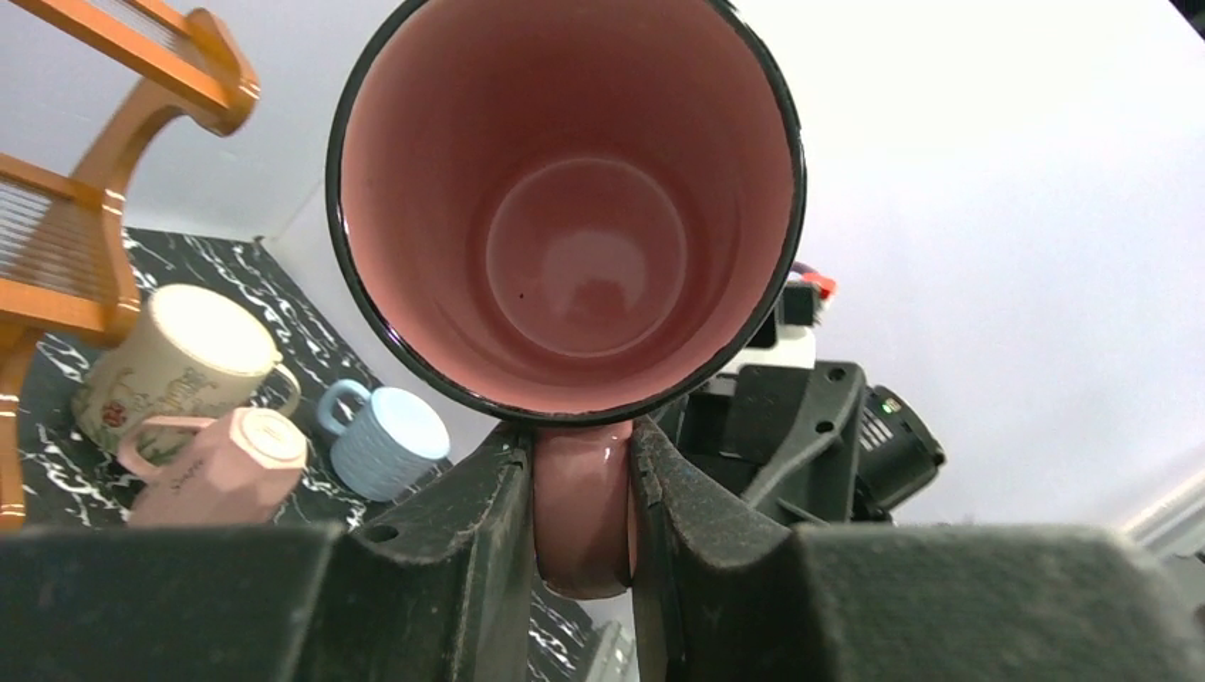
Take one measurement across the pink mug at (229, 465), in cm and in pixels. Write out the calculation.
True size: about 13.2 cm
Endpoints: (132, 472), (305, 461)
Apparent size = sqrt((305 - 132)^2 + (472 - 461)^2) = 173 px
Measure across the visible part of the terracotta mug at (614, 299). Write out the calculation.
True size: about 7.8 cm
Endpoints: (355, 299), (775, 299)
Apparent size = 775 - 355 = 420 px
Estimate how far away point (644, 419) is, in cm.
13.1
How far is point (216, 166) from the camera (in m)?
0.722
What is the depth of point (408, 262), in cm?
13.3
